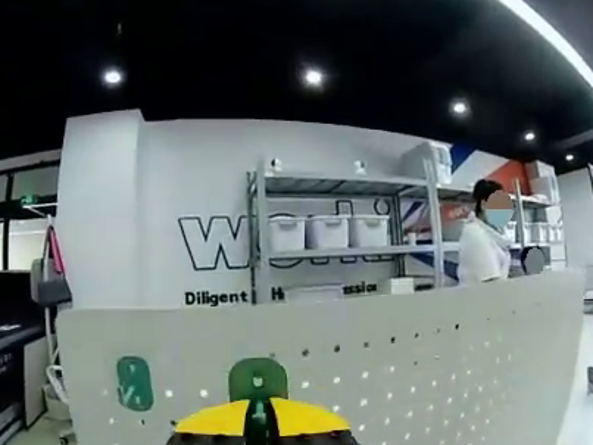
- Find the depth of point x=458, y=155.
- 11.8 ft
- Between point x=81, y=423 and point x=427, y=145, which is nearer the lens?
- point x=81, y=423
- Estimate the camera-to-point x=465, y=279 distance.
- 5.0 ft
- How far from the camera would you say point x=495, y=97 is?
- 9.7 ft
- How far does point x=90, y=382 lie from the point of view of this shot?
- 0.6 ft
